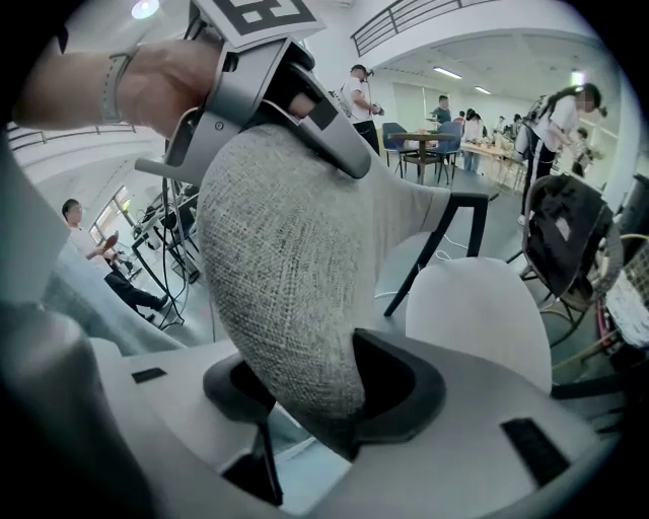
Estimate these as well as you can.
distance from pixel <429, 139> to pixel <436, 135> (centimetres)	10.8
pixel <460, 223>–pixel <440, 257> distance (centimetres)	53.6
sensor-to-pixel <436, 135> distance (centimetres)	116.8
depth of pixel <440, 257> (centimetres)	89.3
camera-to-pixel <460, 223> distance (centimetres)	106.5
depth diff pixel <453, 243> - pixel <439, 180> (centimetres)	-81.2
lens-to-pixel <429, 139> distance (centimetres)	120.8
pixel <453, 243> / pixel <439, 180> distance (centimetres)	144.5
